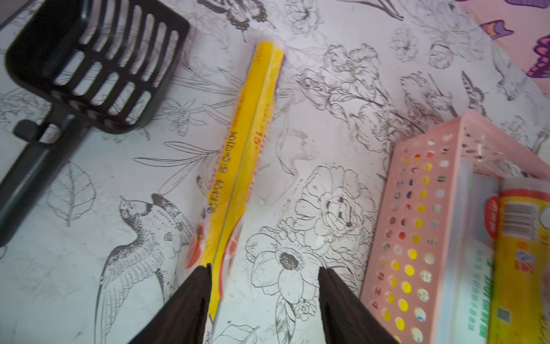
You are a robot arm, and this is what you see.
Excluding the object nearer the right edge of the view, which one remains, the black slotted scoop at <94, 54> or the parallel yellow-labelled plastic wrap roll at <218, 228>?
the black slotted scoop

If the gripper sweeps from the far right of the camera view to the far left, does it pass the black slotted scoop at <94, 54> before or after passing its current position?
after

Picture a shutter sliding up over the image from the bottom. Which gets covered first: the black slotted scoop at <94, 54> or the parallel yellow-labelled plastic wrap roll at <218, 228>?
the parallel yellow-labelled plastic wrap roll

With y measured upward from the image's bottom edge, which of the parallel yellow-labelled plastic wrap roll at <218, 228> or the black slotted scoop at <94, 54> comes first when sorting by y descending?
the black slotted scoop

